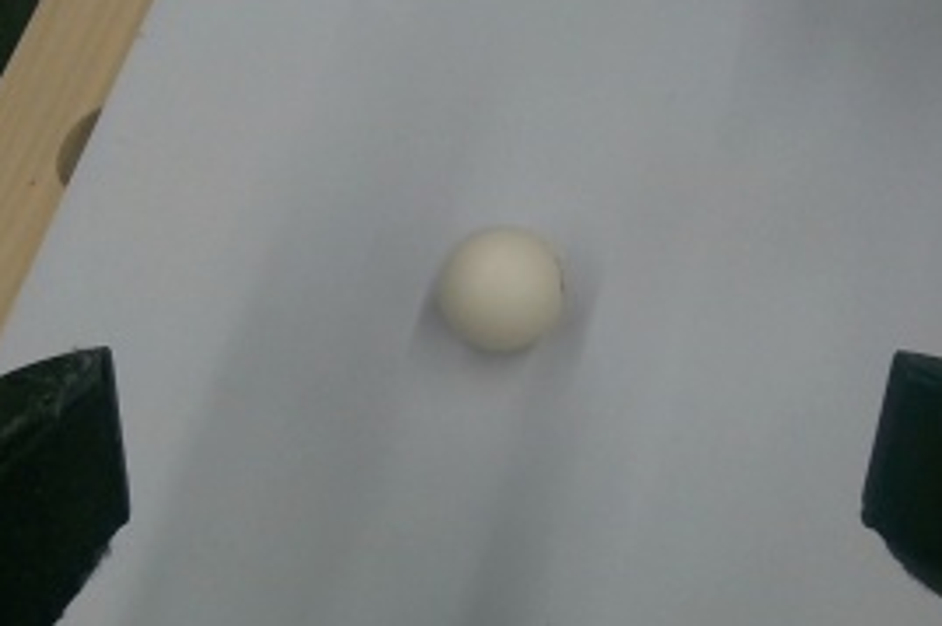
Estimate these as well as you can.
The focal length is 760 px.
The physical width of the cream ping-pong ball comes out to 3.8 centimetres.
